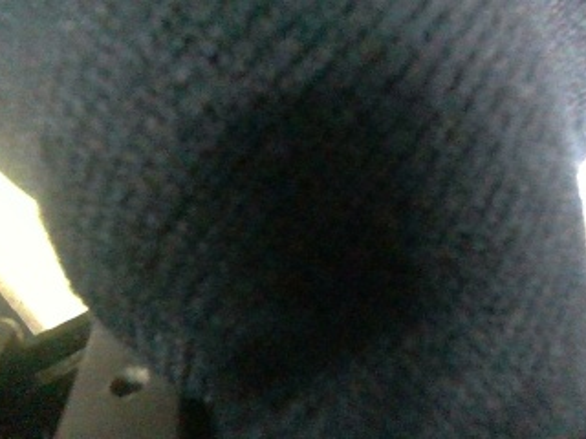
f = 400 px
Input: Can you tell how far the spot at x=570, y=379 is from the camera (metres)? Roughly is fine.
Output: 0.05 m.
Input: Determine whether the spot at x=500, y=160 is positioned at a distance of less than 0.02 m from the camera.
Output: Nope.
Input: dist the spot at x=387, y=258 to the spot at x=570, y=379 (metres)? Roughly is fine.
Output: 0.03 m.
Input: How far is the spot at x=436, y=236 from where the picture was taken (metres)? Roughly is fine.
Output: 0.05 m.
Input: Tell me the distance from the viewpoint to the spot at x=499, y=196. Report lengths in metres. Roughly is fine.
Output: 0.04 m.
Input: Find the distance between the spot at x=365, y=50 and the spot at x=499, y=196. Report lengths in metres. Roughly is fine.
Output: 0.02 m.
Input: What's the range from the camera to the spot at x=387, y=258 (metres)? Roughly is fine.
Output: 0.05 m.
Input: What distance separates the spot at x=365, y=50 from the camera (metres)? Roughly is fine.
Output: 0.04 m.
